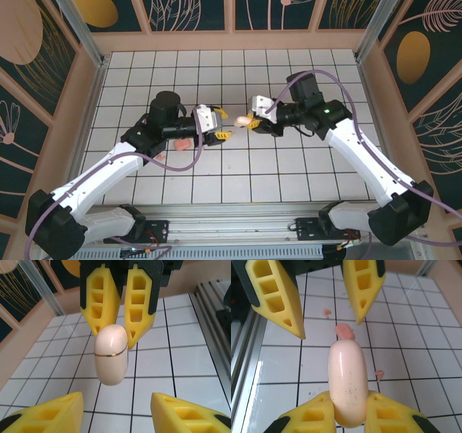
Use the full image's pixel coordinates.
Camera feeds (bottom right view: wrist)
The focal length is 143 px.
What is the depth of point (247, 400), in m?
0.30
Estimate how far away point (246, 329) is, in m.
0.38
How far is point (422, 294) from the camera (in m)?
0.62
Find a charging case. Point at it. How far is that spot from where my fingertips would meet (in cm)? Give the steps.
Where the fingertips would meet: at (349, 400), depth ≈ 9.3 cm
Charging case: at (347, 379), depth ≈ 7.5 cm
Forward = object depth - fingertip depth = 7.5 - 9.3 = -1.8 cm
Right of the fingertips ≈ -0.2 cm
Down from the fingertips ≈ -1.8 cm
Distance = √(forward² + right² + down²) = √((-1.8)² + (-0.2)² + (-1.8)²) = 2.6 cm
